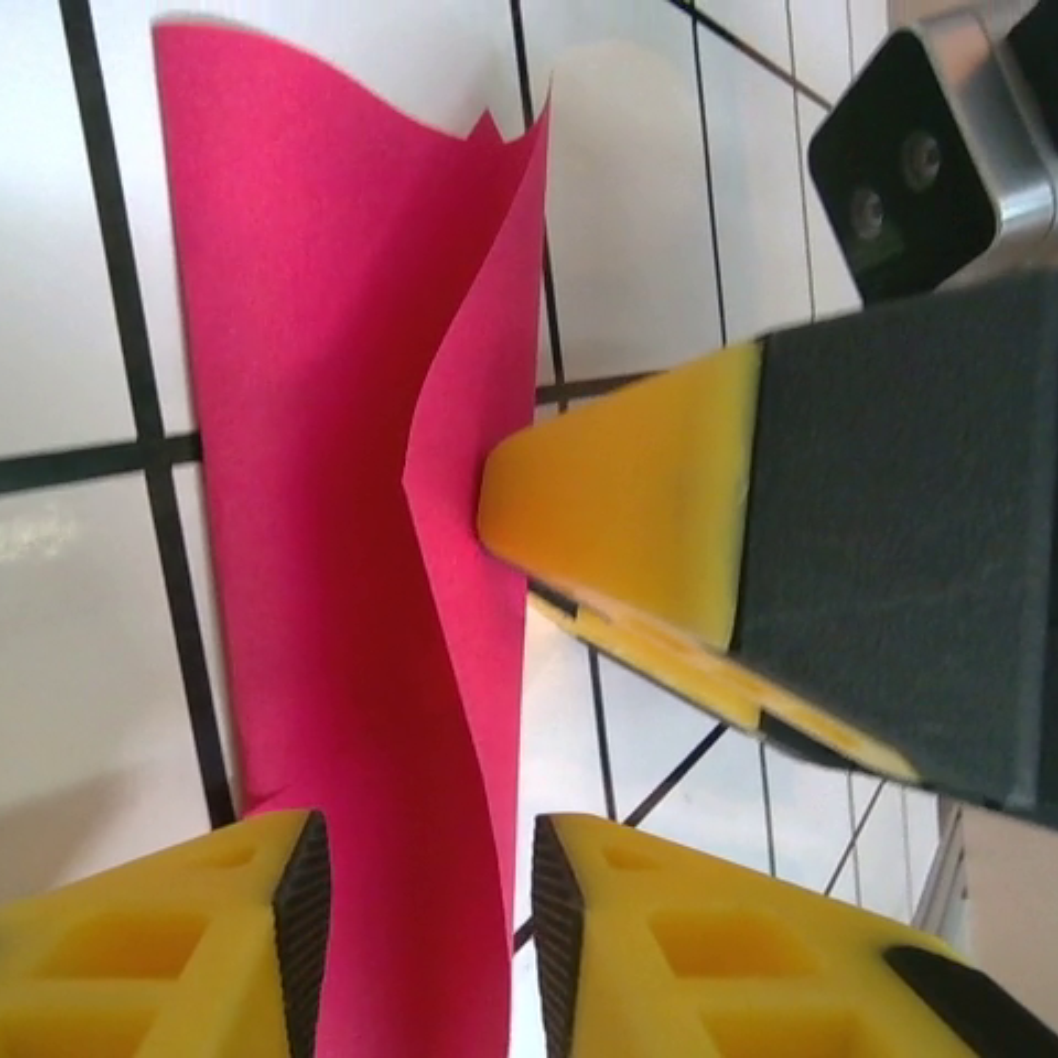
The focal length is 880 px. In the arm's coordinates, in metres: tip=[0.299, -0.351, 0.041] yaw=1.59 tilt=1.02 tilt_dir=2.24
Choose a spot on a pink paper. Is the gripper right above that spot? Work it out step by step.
Pink paper: at (362, 243)
Where the gripper would land: (236, 808)
Error right in the picture ≈ 0.020 m
Error up in the picture ≈ 0.082 m
Picture right, in the arm's axes = (cos(yaw), sin(yaw)) = (cos(1.59), sin(1.59)) = (-0.019, 1.000)
Picture up, in the arm's axes = (-sin(yaw), cos(yaw)) = (-1.000, -0.019)
Move = error right * picture right + error up * picture up = 0.020 * (-0.019, 1.000) + 0.082 * (-1.000, -0.019) = (-0.082, 0.018) m
Target = tip + move = (0.299, -0.351) + (-0.082, 0.018) = (0.217, -0.333) m
Distance to move = sqrt((-0.082)^2 + 0.018^2) = 0.084 m
Lined up (within 0.02 m)? 0.084 >= 0.02, so no
